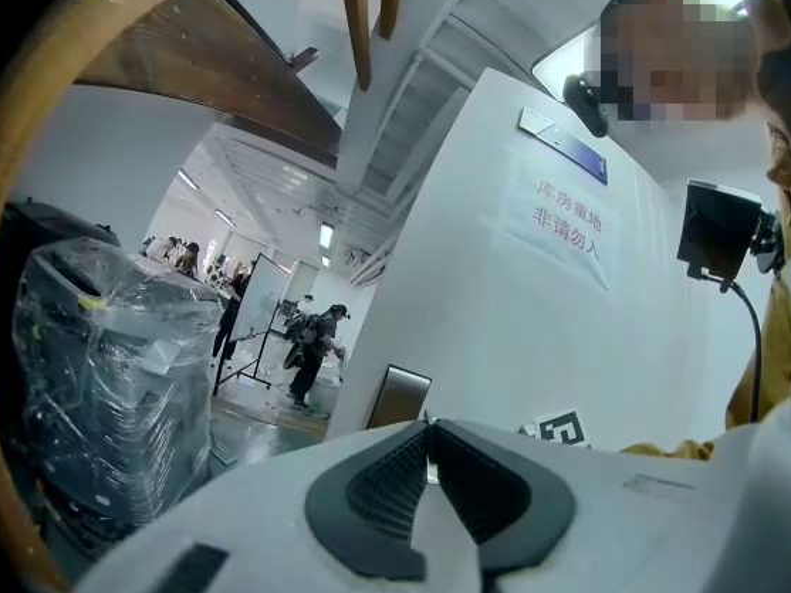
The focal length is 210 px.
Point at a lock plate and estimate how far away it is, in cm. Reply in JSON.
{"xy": [398, 395], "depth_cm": 30.4}
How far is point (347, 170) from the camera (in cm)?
148.8
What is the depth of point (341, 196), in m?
1.882
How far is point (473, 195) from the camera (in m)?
0.347
